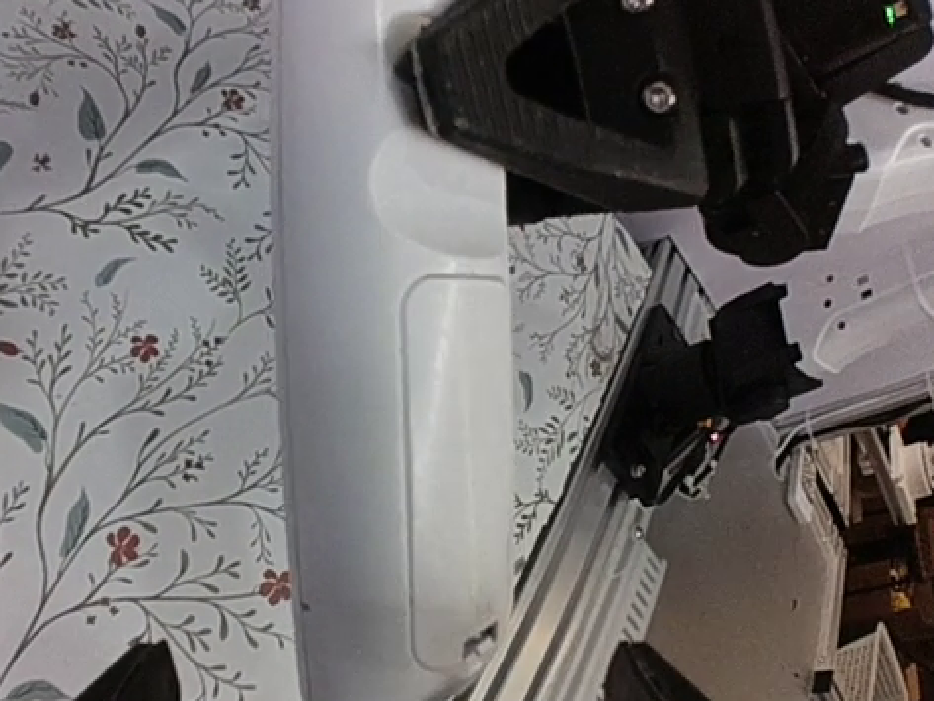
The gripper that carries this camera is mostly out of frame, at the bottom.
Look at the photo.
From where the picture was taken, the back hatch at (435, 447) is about 9.3 centimeters away.
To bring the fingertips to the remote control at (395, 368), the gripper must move 0.0 centimeters to the right, 4.5 centimeters up and 1.9 centimeters forward.
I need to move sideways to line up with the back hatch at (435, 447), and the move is 0.6 centimeters to the right.
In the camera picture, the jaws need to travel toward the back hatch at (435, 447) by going up.
